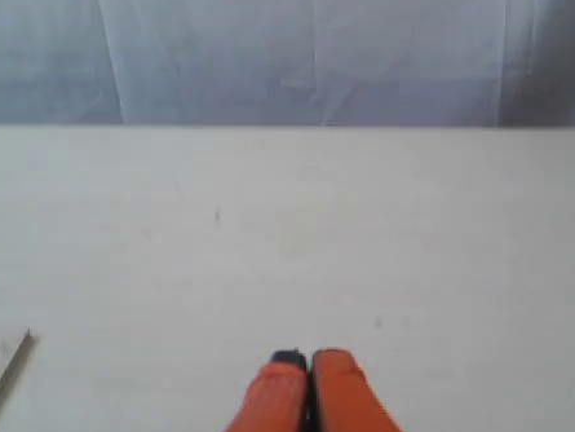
Would you say pixel (140, 166) lies more than 200 cm from where the camera is?
No
Would you say pixel (489, 393) lies more than 52 cm from where the camera is?
No
Would you say pixel (513, 256) lies more than 20 cm from where the camera is?
Yes
Would you say pixel (544, 96) lies more than 200 cm from where the camera is?
No
Would you say pixel (530, 208) lies more than 80 cm from where the camera is?
No
